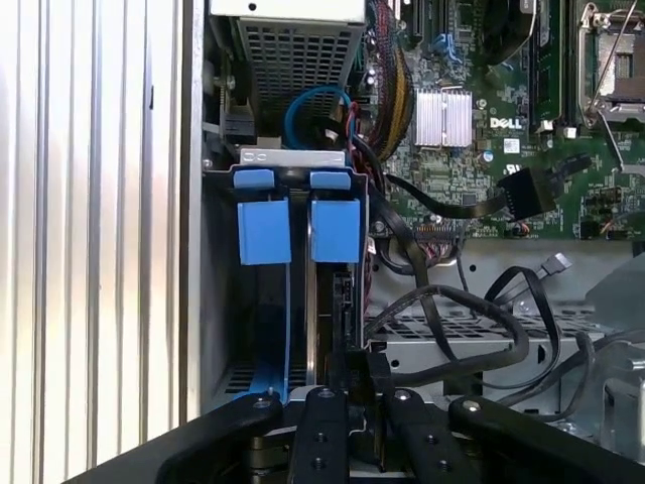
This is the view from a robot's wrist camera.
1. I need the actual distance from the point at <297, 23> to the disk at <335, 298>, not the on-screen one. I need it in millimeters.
115 mm.
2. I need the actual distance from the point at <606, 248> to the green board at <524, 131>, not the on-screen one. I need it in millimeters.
122 mm.
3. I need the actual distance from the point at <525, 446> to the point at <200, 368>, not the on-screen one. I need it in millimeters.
115 mm.
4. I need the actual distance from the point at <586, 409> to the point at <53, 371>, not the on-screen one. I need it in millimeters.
366 mm.
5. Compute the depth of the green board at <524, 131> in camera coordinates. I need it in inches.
12.4 in.
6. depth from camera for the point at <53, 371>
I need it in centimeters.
31.0 cm.
